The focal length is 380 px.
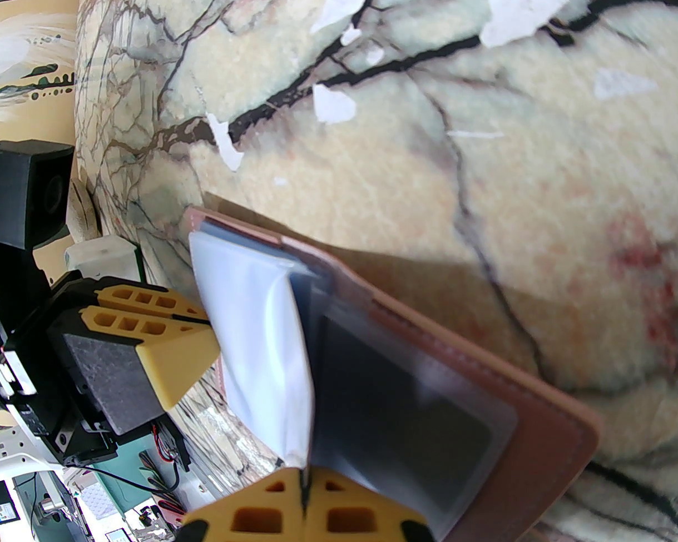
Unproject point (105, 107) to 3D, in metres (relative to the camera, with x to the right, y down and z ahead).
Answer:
(-0.203, -0.146, 0.256)

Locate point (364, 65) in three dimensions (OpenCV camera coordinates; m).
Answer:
(0.007, -0.048, 0.078)

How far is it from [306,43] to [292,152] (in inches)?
1.29

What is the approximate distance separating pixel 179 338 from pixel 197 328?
0.040 feet

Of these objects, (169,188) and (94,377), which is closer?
(94,377)

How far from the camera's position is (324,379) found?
0.11 metres

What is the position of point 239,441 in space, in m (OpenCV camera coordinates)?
(-0.058, 0.103, 0.202)

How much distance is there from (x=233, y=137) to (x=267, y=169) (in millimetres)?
23

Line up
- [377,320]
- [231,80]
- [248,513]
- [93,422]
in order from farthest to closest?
[93,422], [231,80], [377,320], [248,513]

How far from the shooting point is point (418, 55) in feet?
0.22

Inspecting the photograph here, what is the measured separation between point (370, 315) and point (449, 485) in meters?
0.05

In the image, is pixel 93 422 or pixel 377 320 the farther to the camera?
pixel 93 422

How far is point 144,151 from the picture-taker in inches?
7.72

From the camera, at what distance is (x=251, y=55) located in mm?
105

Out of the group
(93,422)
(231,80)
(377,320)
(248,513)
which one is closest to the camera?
(248,513)

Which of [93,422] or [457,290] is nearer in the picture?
[457,290]

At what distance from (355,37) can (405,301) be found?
6.6cm

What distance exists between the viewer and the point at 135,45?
0.586 feet

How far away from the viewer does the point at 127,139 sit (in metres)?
0.22

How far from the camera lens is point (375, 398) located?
0.321 ft

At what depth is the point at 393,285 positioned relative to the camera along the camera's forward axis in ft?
0.30

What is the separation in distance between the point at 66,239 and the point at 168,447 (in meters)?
0.40

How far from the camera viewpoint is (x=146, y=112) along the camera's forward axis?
0.600 feet
